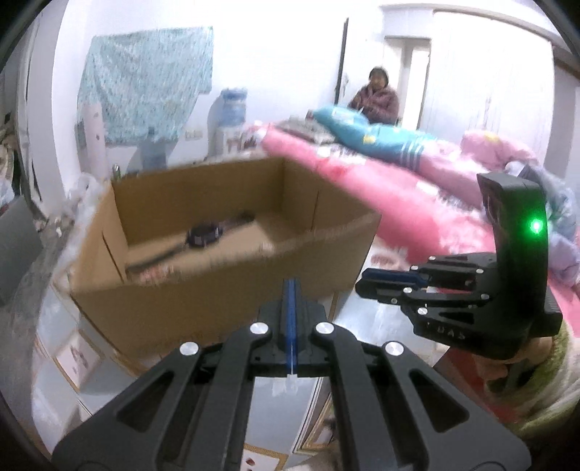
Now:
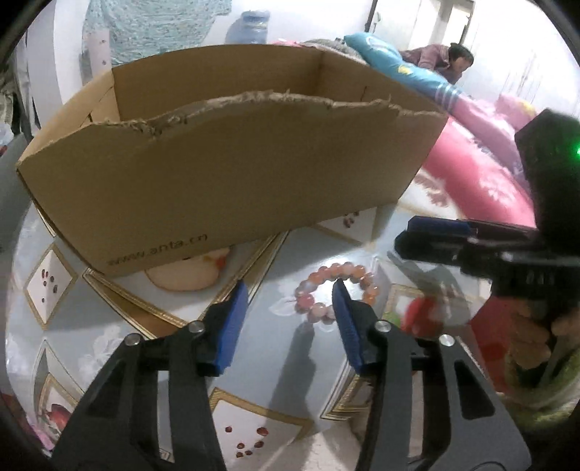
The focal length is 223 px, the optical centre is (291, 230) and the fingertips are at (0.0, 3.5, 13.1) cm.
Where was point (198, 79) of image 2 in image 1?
[185, 197]
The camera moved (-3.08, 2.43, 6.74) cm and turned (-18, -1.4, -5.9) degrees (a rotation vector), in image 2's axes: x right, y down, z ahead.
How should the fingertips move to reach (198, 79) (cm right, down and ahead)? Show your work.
In image 1: (185, 197)
Lens distortion: too large to triangulate
Estimated depth ≈ 20.2 cm
Right of the camera ≈ -11.0 cm
Down from the camera ≈ -17.9 cm
From the fingertips = (right, down, depth) − fingertips = (-11.0, -17.9, 20.2) − (0.0, 3.5, 13.1) = (-11.0, -21.4, 7.1) cm
Would the fingertips close on that exact spot? no
